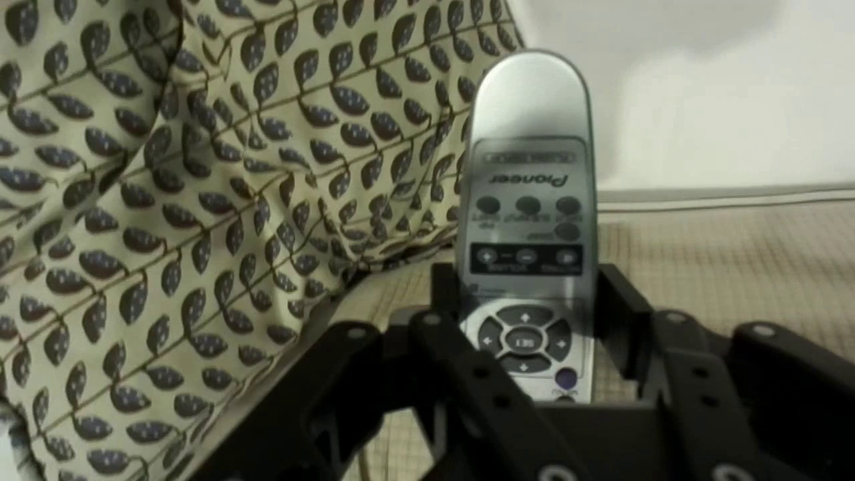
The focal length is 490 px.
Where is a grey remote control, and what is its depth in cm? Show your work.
Pixel: (528, 174)
Endpoints: (458, 223), (596, 228)
Apparent size = √((596 − 458)² + (228 − 223)²) = 138 px
Actual size ≈ 4.2 cm
Depth = focal length × actual size ÷ apparent size = 490 × 4.2 ÷ 138 = 14.9 cm
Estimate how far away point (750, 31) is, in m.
0.304
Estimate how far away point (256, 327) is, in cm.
28.4
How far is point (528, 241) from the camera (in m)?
0.149
